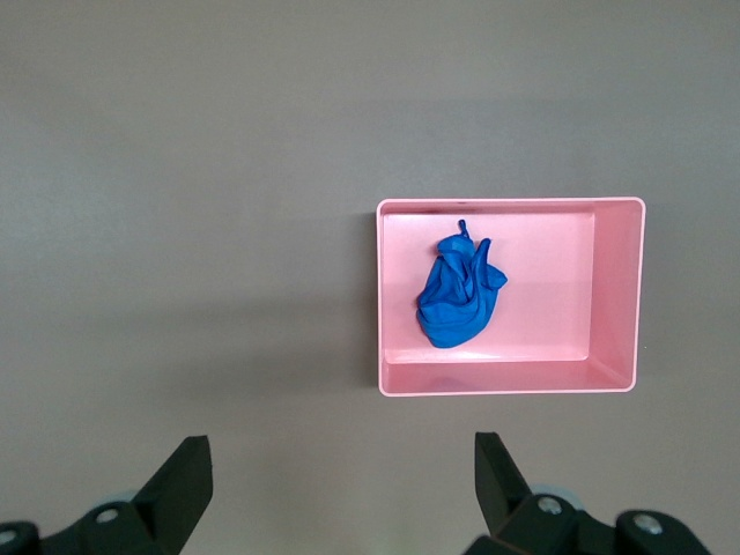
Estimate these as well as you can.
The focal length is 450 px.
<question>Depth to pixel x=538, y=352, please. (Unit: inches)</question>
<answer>25.5 in</answer>
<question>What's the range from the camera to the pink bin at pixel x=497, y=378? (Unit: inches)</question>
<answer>23.7 in</answer>
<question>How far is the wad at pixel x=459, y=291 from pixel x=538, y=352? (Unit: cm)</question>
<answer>16.2 cm</answer>
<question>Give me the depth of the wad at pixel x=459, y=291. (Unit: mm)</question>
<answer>595 mm</answer>
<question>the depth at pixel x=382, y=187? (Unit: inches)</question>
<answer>24.2 in</answer>
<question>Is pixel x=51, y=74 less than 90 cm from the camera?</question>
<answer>yes</answer>
